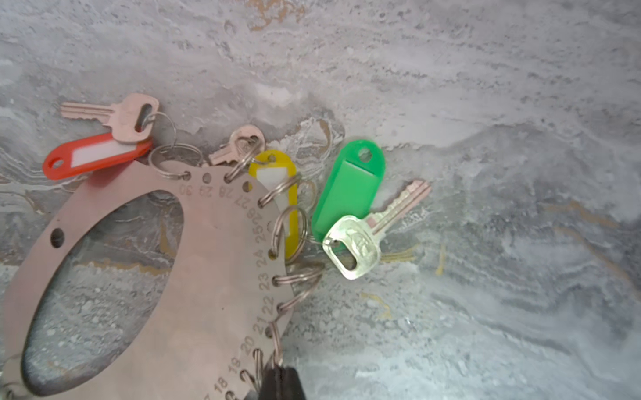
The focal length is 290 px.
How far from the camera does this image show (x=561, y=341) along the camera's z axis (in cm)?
13.6

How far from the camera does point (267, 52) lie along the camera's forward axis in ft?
0.469

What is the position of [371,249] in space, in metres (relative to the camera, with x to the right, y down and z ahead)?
(0.021, 0.021, 0.132)

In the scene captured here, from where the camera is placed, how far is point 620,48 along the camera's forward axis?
14.8cm

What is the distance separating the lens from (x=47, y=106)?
137mm

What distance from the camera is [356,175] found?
0.137 meters

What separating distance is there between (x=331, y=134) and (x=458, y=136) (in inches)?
2.21

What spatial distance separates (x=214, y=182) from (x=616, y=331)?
180mm

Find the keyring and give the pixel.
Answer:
(206, 297)

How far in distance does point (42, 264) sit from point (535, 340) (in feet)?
0.748

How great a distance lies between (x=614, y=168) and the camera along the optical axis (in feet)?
0.470

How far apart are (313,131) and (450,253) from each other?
79 mm

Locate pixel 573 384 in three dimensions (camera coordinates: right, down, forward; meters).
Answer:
(0.104, 0.072, 0.135)

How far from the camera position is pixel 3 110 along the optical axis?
13.6cm

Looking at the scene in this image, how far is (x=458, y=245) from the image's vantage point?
0.138 metres
